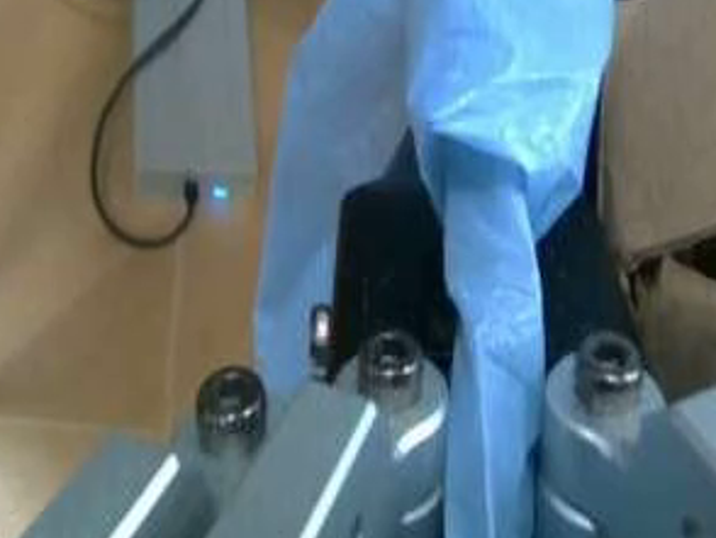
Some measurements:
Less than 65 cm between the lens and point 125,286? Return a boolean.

false

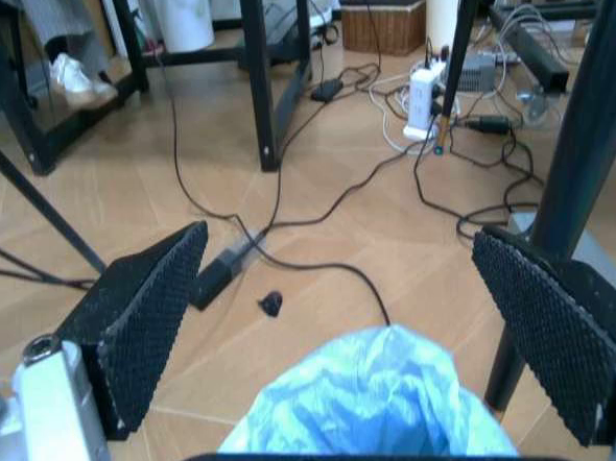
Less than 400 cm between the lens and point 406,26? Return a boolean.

true

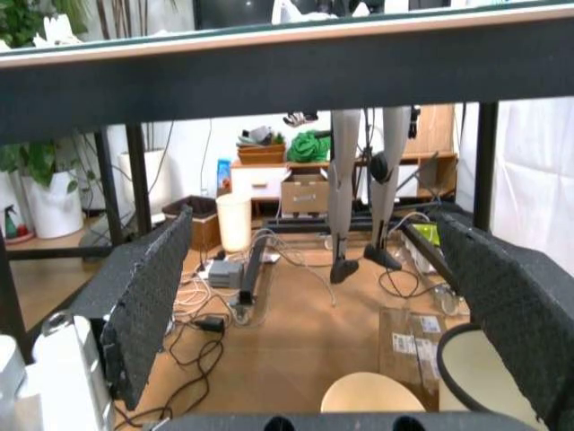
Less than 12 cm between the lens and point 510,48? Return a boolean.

false

